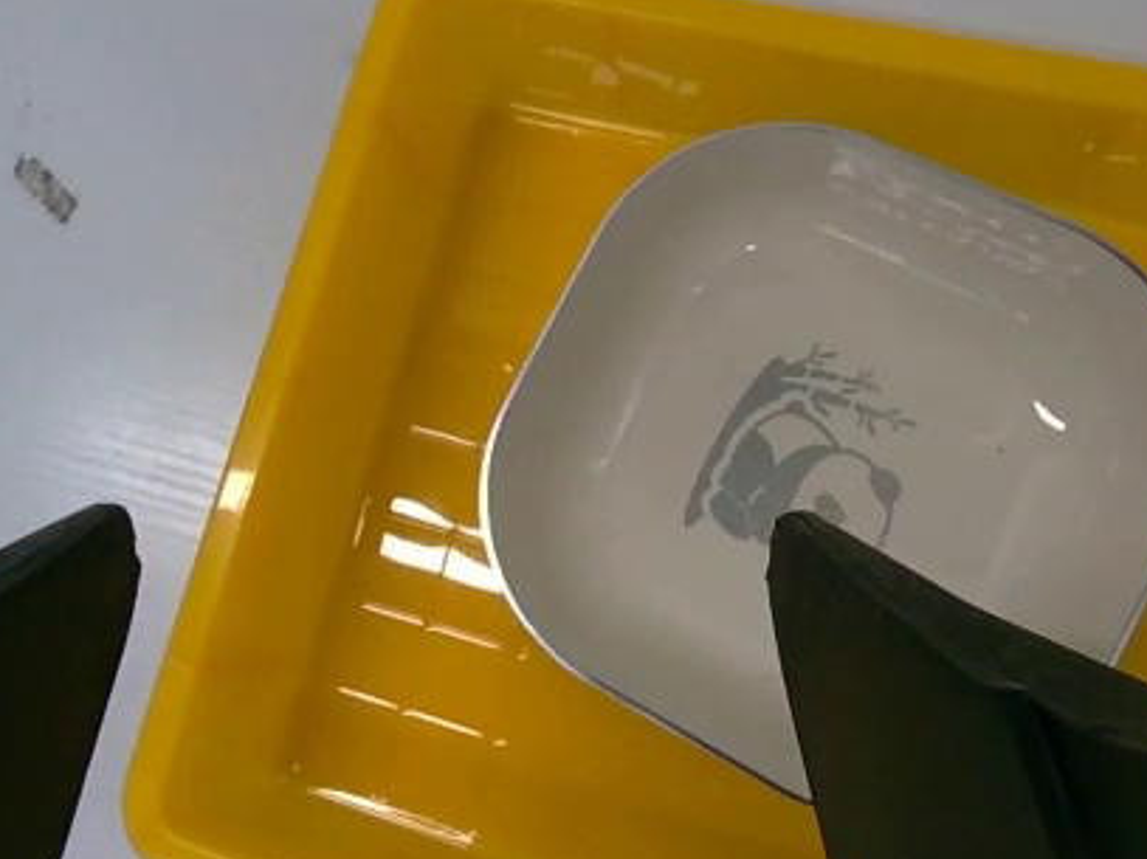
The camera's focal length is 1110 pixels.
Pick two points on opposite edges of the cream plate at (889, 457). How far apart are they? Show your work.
True span ≈ 14.7 cm
Opposite edges: (559, 304), (1134, 621)
Span in pixels = sqrt((1134 - 559)^2 + (621 - 304)^2) = 657 px
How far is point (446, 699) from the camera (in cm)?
31.3
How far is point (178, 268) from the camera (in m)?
0.357
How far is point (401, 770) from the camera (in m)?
0.312
